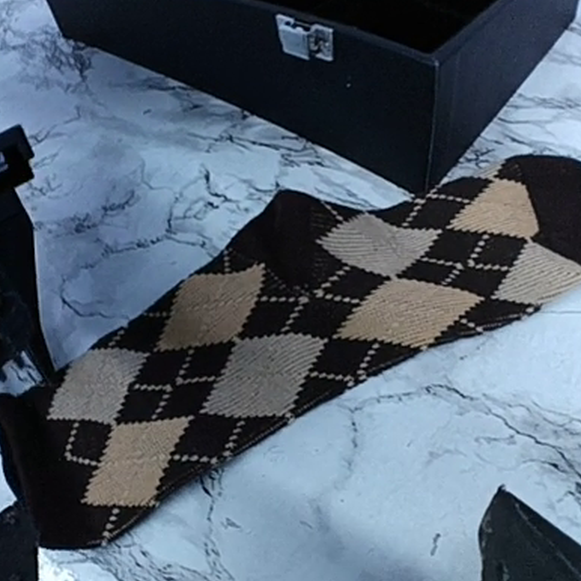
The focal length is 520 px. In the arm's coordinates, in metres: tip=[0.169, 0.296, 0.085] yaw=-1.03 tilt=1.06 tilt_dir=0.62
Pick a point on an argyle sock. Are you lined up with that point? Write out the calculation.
Argyle sock: pixel (325, 294)
Spot straight below the gripper: (291, 559)
Offset right in the image ≈ 0.019 m
Offset up in the image ≈ 0.102 m
Image right, in the arm's axes = (cos(yaw), sin(yaw)) = (cos(-1.03), sin(-1.03)) = (0.515, -0.857)
Image up, in the arm's axes = (-sin(yaw), cos(yaw)) = (0.857, 0.515)
Move = offset right · image right + offset up · image up = 0.019 · (0.515, -0.857) + 0.102 · (0.857, 0.515) = (0.097, 0.036) m
Goal = tip + move = (0.169, 0.296) + (0.097, 0.036) = (0.266, 0.332) m
Distance to move = √(0.097² + 0.036²) = 0.103 m
Lined up (within 0.02 m)? 0.103 ≥ 0.02, so no
